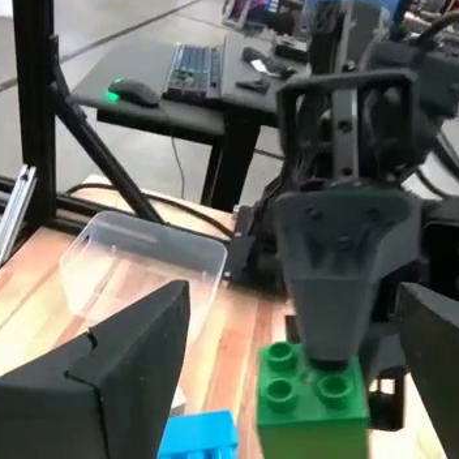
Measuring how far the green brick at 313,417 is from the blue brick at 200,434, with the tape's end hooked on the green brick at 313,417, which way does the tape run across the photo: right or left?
Left.
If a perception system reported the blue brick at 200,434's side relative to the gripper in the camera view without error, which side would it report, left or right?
Left.
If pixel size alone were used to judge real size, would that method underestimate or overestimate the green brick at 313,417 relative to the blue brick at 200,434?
Overestimate.
